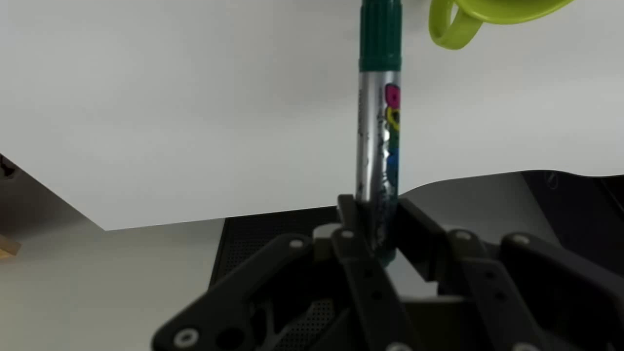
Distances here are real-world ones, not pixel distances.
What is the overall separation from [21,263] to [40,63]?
2.652 feet

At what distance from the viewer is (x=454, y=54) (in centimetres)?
32.3

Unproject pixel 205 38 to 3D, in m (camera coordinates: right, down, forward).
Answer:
(-0.098, -0.126, 0.325)

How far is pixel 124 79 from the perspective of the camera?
36.5 centimetres

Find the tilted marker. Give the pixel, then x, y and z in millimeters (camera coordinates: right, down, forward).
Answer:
[378,126], at (27, -21, 149)

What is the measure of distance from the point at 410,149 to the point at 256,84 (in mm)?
191

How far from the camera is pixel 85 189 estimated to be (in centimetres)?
51.9

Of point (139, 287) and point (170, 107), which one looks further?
point (139, 287)

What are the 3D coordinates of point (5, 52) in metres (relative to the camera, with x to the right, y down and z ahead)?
(-0.299, -0.121, 0.348)

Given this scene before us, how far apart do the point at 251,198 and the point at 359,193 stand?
37.4 cm

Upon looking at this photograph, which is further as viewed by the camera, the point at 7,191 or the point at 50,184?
the point at 7,191

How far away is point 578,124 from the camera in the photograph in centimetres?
37.7

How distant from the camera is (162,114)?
400mm

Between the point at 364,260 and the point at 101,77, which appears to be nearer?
the point at 364,260

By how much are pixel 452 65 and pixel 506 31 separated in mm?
49

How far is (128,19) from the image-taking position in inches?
12.38

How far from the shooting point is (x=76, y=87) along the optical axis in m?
0.376

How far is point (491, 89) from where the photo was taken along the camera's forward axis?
1.150 feet
